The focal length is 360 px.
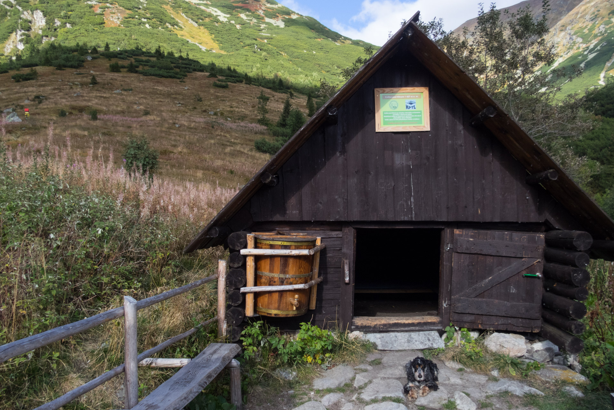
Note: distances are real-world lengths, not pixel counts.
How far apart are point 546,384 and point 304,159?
4.30 meters

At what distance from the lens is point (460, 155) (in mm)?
5254

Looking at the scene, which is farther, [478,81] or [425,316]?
[478,81]

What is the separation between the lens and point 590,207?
15.4 ft

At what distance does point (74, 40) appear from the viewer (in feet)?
211

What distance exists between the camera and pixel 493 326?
5336 mm

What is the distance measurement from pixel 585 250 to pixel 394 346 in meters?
2.93

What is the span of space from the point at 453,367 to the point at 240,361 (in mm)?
2923

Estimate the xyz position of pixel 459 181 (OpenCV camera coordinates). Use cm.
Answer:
(223, -34, 523)

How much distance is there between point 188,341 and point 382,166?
11.8 ft

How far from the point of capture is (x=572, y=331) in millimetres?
4750

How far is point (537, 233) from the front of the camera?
210 inches

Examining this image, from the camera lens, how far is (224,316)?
4941 mm

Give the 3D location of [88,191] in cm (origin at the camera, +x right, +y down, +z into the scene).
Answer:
(-386, -24, 633)

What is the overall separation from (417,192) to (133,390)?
4176mm

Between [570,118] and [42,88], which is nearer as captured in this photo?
[570,118]

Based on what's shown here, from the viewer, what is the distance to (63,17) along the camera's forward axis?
7588 centimetres

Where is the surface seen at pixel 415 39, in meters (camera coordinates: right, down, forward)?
(1.47, -2.24, 4.84)

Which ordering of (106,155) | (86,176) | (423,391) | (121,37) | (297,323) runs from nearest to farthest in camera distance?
(423,391)
(297,323)
(86,176)
(106,155)
(121,37)

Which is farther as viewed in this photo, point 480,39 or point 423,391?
point 480,39

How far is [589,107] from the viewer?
126ft

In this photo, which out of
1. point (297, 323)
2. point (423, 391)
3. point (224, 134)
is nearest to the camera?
point (423, 391)

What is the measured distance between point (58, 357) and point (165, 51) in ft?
241
